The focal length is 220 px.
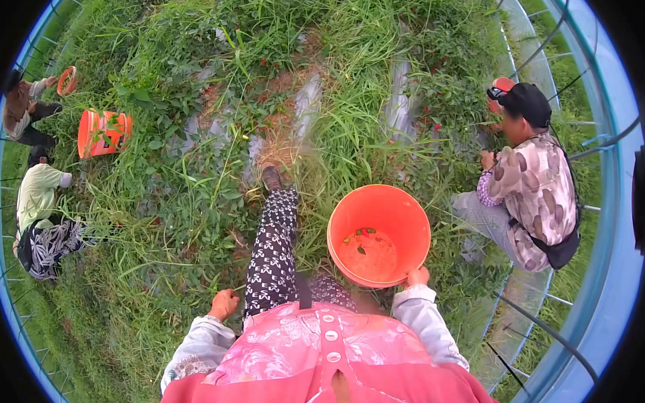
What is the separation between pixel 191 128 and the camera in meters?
1.057

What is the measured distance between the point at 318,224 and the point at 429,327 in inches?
30.39

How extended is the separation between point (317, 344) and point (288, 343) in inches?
1.28

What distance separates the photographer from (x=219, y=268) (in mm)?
899

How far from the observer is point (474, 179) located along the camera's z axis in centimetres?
86.5

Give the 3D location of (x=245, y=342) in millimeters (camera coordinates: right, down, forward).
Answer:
(-90, 167, 205)

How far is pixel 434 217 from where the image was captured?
91.2cm

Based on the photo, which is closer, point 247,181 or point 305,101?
point 247,181

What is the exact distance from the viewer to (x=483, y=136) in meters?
1.227

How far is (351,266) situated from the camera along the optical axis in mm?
901

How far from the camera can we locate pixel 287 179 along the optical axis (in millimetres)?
1096

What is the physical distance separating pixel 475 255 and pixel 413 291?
46.99 inches

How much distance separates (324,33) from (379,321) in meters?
1.320

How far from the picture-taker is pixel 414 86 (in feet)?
3.223

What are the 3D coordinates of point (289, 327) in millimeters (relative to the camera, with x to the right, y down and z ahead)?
(-40, 154, 232)

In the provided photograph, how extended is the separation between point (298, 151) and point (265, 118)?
25.8 cm

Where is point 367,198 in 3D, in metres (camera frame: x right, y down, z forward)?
(0.157, -0.011, 0.751)

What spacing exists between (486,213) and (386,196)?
488 millimetres

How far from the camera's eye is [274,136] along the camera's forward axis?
1078 millimetres
